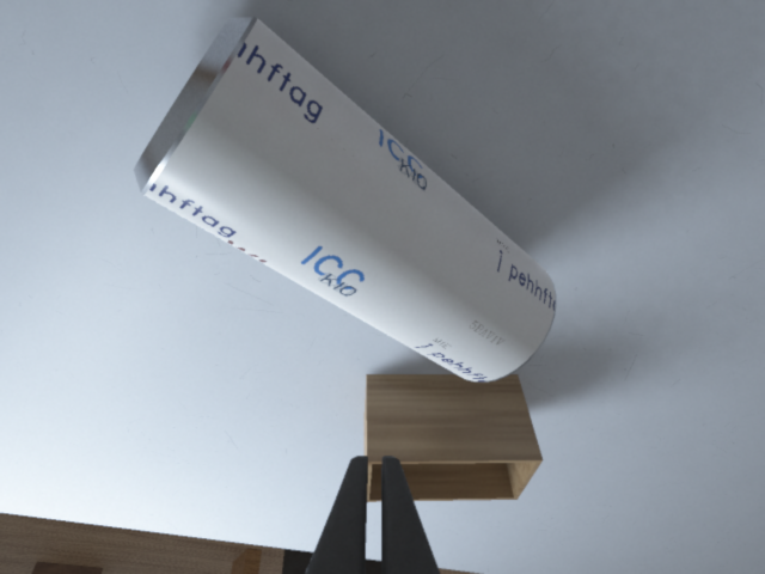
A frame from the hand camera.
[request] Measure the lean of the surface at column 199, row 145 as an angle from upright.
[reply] 77 degrees
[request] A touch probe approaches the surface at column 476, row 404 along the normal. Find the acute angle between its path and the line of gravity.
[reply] 90 degrees
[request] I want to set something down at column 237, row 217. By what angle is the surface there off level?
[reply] 9 degrees
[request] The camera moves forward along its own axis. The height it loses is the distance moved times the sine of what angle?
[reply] 46 degrees
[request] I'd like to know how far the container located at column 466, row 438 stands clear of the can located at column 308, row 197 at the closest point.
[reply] 5.5 centimeters
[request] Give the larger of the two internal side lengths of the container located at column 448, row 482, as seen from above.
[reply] 7.9 centimeters
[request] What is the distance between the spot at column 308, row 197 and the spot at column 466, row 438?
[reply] 16.1 centimeters
